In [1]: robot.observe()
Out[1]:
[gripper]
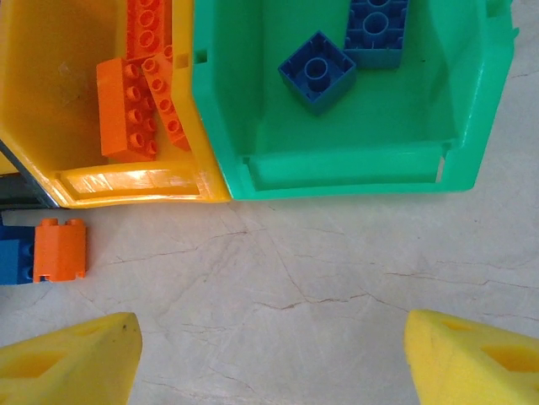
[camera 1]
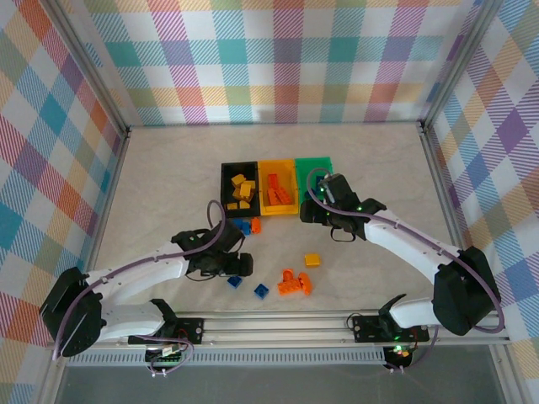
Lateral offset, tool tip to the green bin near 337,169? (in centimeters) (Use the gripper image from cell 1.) 3.3 to the right
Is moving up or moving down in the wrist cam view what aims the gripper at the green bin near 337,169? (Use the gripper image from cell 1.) up
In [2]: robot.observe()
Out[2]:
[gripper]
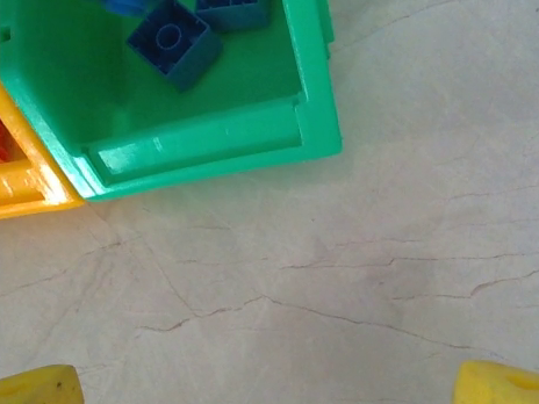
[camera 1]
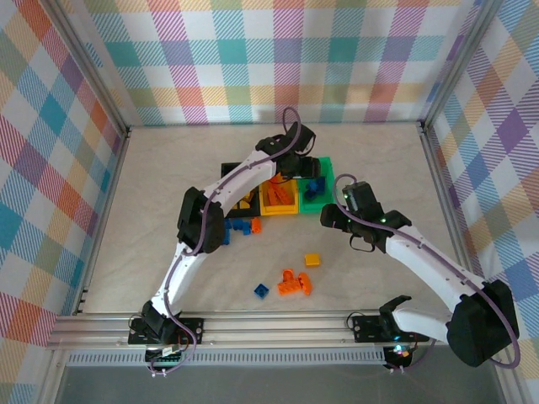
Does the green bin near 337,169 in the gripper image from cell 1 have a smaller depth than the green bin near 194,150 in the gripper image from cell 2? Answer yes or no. yes
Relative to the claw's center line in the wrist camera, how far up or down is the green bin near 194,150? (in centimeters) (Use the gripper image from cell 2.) 1.3 up
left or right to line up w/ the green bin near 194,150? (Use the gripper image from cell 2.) left
